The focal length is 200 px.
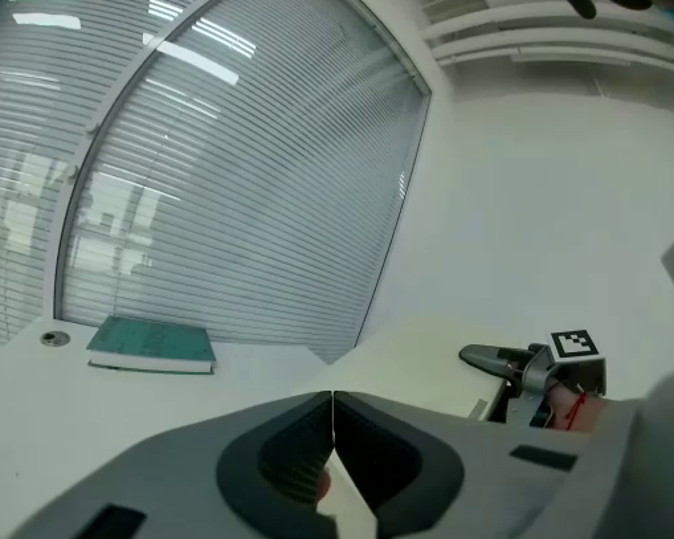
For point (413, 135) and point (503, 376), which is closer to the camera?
point (503, 376)

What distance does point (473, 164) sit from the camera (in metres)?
0.887

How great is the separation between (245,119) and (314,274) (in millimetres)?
543

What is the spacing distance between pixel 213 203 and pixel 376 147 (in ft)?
2.352

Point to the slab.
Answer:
(420,352)

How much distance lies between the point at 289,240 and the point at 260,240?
9.7 centimetres

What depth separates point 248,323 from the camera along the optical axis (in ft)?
1.908

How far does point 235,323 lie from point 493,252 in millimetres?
1089

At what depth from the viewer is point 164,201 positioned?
397 mm

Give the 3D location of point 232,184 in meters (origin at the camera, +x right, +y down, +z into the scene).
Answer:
(-0.284, -0.239, 0.501)

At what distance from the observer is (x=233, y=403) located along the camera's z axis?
0.991 feet

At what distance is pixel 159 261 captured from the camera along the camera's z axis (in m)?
0.406

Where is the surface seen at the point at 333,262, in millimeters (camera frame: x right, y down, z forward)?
(-15, -26, 774)

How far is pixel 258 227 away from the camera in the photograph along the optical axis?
1.865 ft

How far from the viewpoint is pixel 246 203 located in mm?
535

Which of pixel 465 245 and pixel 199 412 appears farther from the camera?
pixel 465 245

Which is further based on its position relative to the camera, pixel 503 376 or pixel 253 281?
pixel 253 281

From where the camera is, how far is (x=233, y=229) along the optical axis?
1.715 feet
